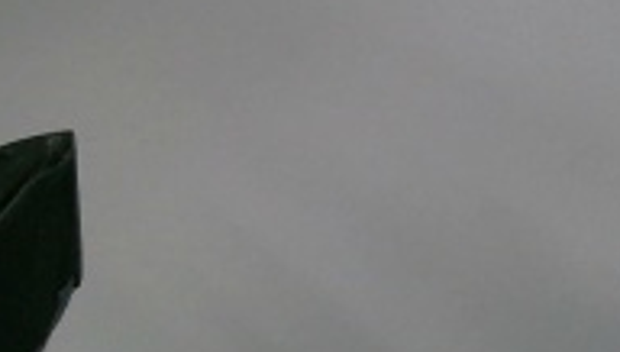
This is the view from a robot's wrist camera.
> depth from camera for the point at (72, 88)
The depth is 29 cm.
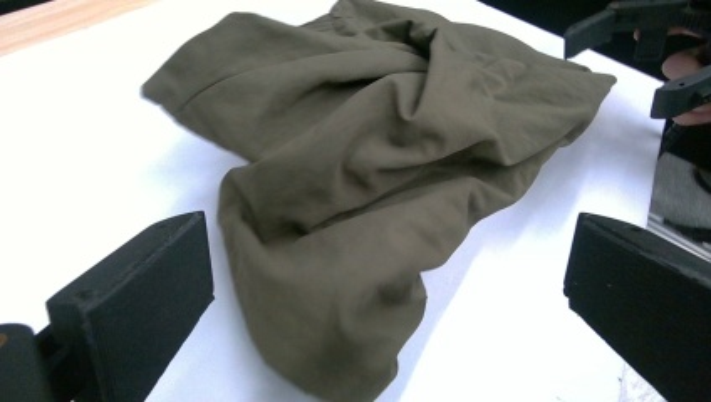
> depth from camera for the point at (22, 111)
The depth is 27 cm.
